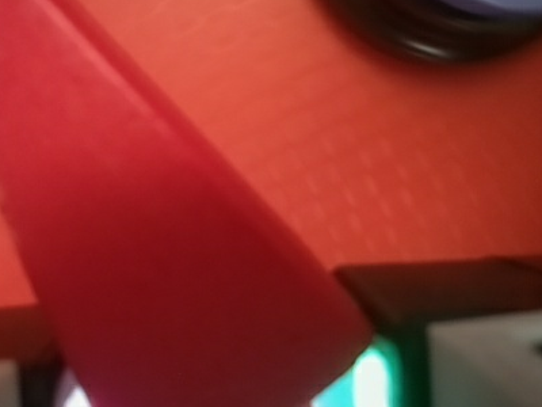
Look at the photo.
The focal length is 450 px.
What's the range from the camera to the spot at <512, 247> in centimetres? ~14.3cm
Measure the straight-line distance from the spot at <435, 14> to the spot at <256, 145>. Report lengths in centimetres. ~5.5cm
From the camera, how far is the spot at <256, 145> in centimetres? ~12.6cm
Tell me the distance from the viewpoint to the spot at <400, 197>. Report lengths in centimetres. ~13.5cm
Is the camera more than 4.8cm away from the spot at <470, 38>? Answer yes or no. Yes
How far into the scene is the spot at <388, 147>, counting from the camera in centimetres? ~13.1cm
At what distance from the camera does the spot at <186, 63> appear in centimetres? ~11.8cm
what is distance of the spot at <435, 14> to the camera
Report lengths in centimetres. ~10.3cm
